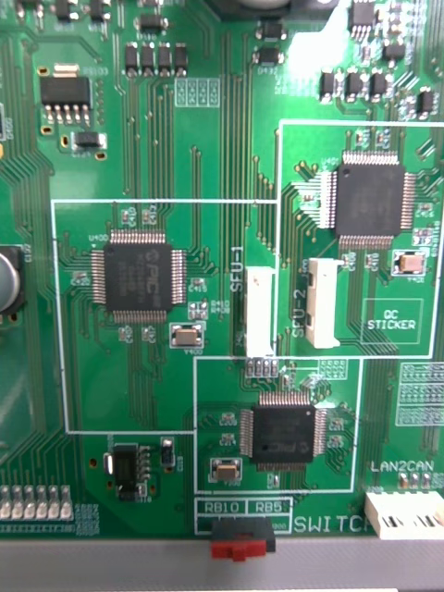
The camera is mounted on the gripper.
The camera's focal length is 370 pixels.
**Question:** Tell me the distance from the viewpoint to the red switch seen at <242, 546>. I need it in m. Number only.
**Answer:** 0.055

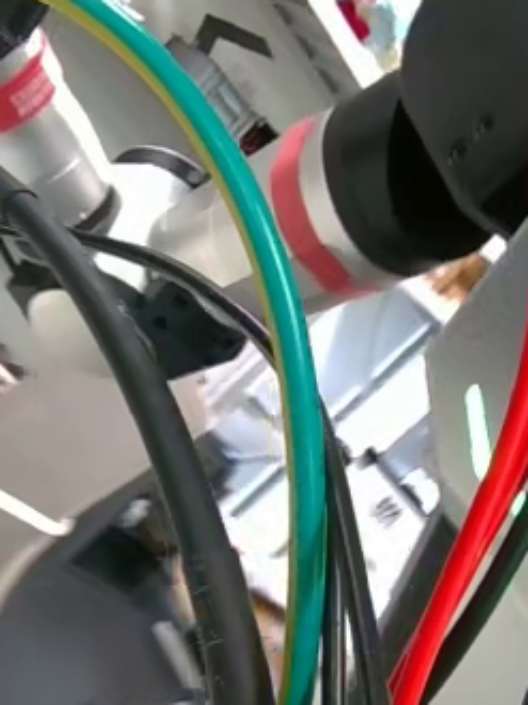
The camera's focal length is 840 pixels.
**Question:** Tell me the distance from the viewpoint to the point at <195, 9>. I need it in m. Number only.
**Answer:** 2.882

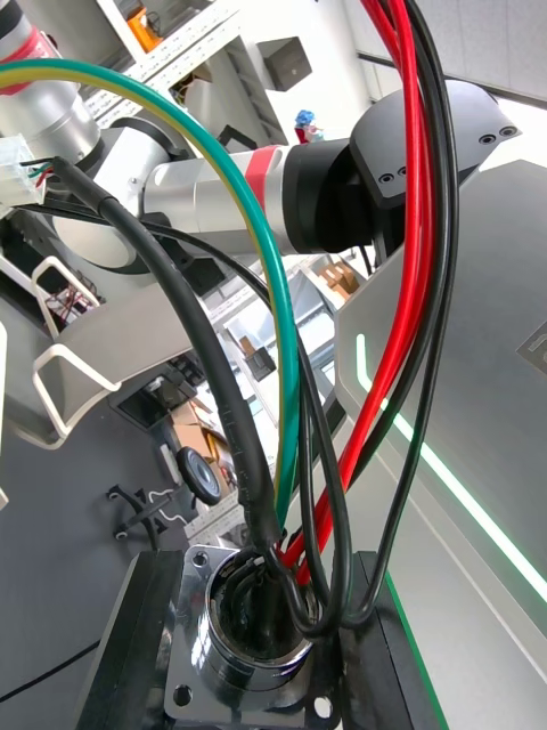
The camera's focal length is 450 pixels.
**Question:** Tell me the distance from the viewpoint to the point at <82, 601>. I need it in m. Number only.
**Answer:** 2.153

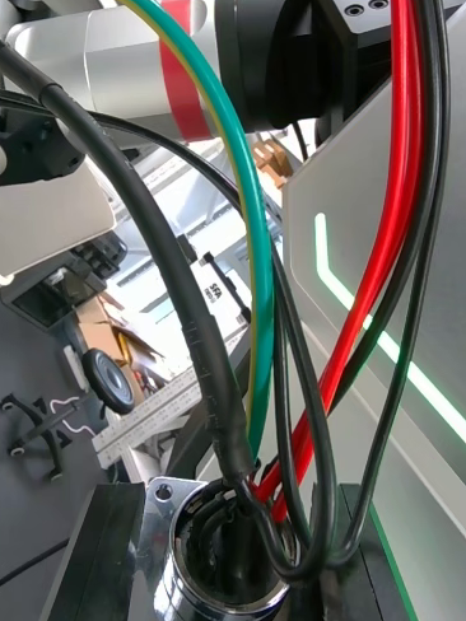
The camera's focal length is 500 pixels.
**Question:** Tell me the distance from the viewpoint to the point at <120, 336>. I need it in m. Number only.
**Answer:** 4.450

